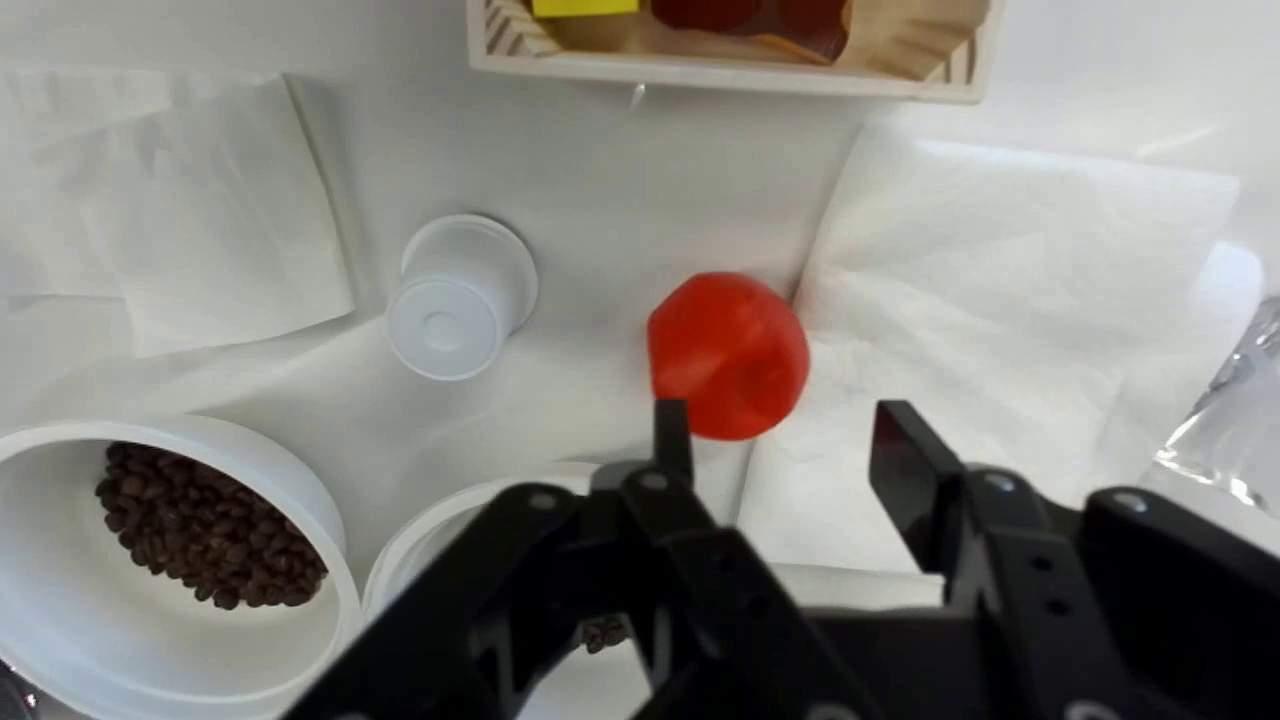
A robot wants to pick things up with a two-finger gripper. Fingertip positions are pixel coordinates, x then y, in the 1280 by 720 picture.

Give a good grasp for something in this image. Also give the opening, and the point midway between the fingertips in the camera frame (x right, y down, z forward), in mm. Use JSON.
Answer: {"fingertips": [[385, 239], [538, 336]], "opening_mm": 62, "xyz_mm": [-64, -26, 259]}

